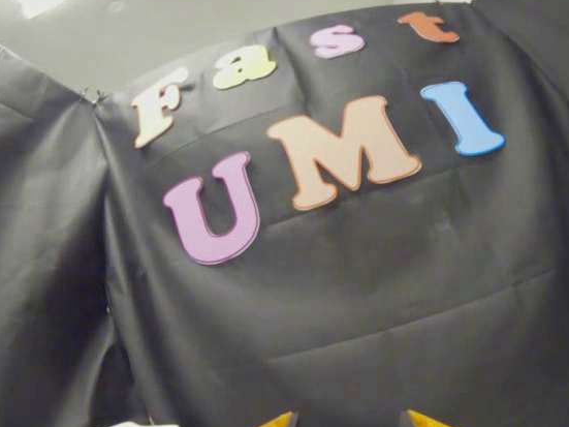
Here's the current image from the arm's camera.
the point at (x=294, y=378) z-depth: 0.66 metres
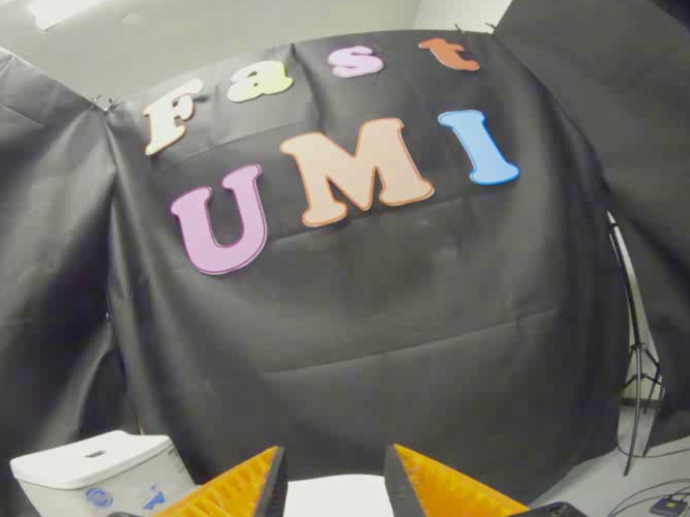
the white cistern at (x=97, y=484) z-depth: 0.22 metres
